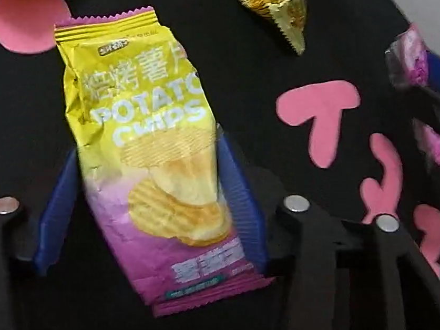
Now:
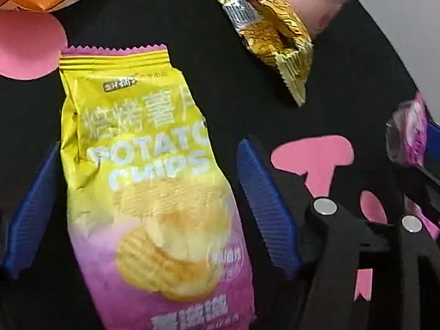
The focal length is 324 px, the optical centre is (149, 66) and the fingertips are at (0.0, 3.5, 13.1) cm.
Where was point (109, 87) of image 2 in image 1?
[103, 51]
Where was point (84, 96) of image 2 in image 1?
[82, 62]
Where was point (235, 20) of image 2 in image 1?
out of view
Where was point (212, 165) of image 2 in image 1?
[208, 113]
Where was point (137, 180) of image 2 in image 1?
[140, 134]
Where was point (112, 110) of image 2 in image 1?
[109, 72]
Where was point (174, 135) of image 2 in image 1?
[169, 88]
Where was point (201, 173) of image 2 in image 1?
[198, 120]
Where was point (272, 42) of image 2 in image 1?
out of view
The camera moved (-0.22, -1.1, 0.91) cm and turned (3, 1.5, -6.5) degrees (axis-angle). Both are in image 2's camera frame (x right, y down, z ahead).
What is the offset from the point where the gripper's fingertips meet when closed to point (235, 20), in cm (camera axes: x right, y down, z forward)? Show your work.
Same point in image 1: out of view, so can't triangulate
Estimated depth ~ 18.8 cm
Right of the camera ~ 5.2 cm
Down from the camera ~ -2.7 cm
From the fingertips = (right, down, depth) - fingertips = (5.2, -2.7, 18.8) - (0.0, 3.5, 13.1) = (5.2, -6.2, 5.7) cm
Would the fingertips close on that exact spot? no
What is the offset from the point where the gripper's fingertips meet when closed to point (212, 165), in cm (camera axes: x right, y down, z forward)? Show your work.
Same point in image 1: (208, 113)
Lens distortion: too large to triangulate
Estimated depth ~ 11.6 cm
Right of the camera ~ 2.4 cm
Down from the camera ~ 3.7 cm
From the fingertips = (right, down, depth) - fingertips = (2.4, 3.7, 11.6) - (0.0, 3.5, 13.1) = (2.4, 0.2, -1.5) cm
Would the fingertips close on that exact spot? maybe
